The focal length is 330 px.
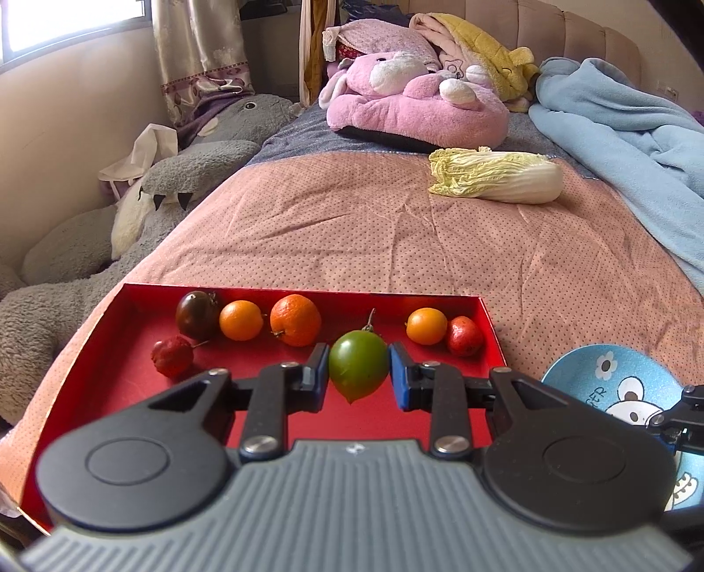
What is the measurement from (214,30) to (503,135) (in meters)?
1.257

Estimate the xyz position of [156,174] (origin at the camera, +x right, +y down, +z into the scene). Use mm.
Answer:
(-517, -248, 703)

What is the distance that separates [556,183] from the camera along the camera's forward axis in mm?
410

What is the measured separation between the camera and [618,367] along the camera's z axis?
0.733ft

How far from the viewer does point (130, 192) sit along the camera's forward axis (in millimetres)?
769

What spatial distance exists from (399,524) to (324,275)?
29.5 centimetres

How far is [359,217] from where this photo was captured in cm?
39.6

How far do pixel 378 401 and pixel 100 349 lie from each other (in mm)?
239

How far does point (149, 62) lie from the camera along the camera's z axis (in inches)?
38.50

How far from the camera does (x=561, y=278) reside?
0.319m

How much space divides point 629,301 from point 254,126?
1.181 metres

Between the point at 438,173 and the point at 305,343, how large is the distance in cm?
33.2

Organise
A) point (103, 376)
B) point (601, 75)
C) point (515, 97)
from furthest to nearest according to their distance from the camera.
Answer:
point (515, 97) > point (601, 75) > point (103, 376)

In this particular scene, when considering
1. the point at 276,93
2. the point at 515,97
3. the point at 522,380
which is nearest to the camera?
the point at 522,380

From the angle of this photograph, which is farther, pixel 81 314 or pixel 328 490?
pixel 81 314

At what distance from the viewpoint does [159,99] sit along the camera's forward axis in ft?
3.630

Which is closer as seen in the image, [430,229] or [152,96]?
[430,229]

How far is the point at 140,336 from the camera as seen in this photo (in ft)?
0.805

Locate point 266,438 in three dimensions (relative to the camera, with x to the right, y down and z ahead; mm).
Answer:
(-19, 35, 59)

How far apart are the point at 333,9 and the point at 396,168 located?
105.2 centimetres

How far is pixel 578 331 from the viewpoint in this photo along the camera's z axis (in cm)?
26.4

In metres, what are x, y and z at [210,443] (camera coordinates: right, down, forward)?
(-0.030, 0.036, 0.056)

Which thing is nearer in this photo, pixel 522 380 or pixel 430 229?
pixel 522 380
